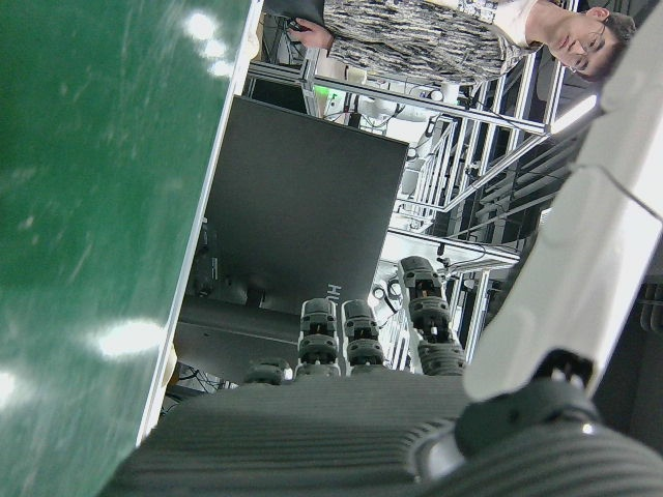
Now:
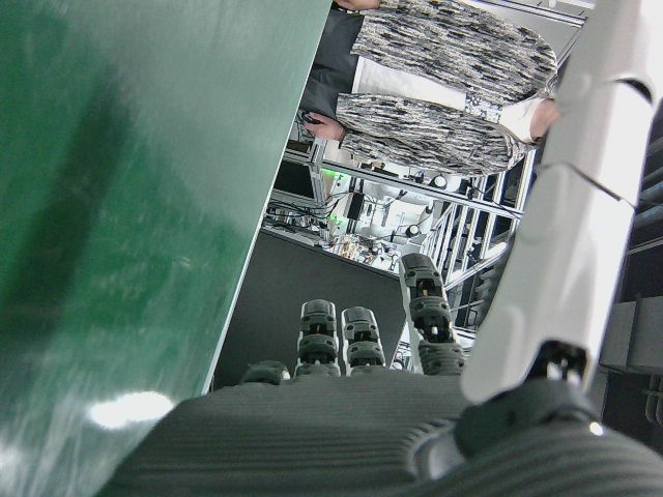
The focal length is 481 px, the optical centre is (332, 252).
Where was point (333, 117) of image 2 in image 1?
[319, 22]
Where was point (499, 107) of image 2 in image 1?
[494, 5]
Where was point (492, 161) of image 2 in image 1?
[485, 66]
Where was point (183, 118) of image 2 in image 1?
out of view
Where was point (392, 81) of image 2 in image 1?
out of view
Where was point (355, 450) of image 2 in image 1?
on the gripper
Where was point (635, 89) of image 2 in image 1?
out of view
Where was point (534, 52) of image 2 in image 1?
out of view
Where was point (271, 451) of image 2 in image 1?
on the gripper
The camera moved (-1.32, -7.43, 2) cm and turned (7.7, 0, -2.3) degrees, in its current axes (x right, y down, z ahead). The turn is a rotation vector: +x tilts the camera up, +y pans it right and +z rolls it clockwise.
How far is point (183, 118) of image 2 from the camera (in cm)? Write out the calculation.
Same point in image 1: out of view, so can't triangulate
Depth ≈ 16.7 cm
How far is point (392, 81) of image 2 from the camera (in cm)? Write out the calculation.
Same point in image 1: out of view, so can't triangulate
Depth ≈ 148.9 cm
